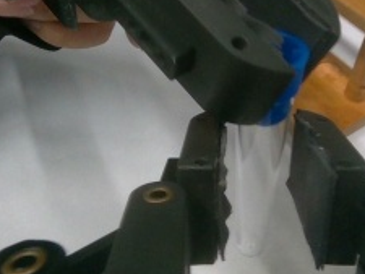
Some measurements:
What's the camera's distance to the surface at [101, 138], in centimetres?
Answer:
The camera is 25.1 centimetres from the surface at [101, 138].
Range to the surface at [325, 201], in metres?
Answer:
Roughly 0.072 metres.
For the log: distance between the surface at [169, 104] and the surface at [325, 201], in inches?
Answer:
7.8 inches or so.
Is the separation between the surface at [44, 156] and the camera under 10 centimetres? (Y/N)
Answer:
N
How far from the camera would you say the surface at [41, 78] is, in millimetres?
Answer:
The depth is 292 millimetres.
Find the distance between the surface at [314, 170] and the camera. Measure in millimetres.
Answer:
Close to 78 millimetres.
